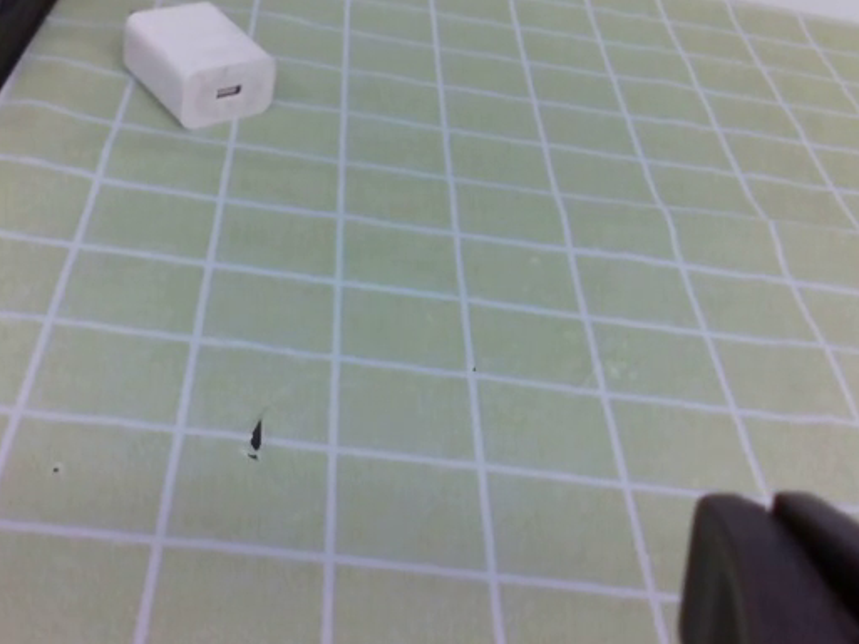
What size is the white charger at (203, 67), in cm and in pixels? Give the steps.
Real span ≈ 6.5 cm
Edges: (146, 10), (250, 114)
Span in pixels = √((250 − 146)² + (114 − 10)²) = 147 px
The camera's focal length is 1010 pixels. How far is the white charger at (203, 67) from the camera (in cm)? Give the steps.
Depth = focal length × real span / span in pixels = 1010 × 6.5 / 147 = 44.7 cm
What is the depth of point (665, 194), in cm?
47.8
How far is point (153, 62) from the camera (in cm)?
44.6
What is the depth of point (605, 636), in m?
0.29
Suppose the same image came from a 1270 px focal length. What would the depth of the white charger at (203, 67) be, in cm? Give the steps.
Depth = focal length × real span / span in pixels = 1270 × 6.5 / 147 = 56.2 cm
